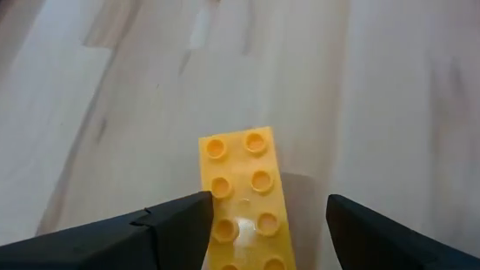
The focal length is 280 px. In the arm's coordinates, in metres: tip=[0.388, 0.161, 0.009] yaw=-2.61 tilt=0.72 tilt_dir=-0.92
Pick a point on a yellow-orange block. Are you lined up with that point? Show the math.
Yellow-orange block: pixel (248, 209)
Going straight down, the gripper lands at: (268, 208)
Gap right in the picture ≈ -0.007 m
Gap up in the picture ≈ 0.000 m
Picture right, in the arm's axes = (cos(yaw), sin(yaw)) = (cos(-2.61), sin(-2.61)) = (-0.862, -0.507)
Picture up, in the arm's axes = (-sin(yaw), cos(yaw)) = (0.507, -0.862)
Move = gap right * picture right + gap up * picture up = -0.007 * (-0.862, -0.507) + 0.000 * (0.507, -0.862) = (0.006, 0.004) m
Goal = tip + move = (0.388, 0.161) + (0.006, 0.004) = (0.394, 0.165) m
Length of the move = sqrt(0.006^2 + 0.004^2) = 0.007 m
Lined up (within 0.02 m)? 0.007 < 0.02, so yes
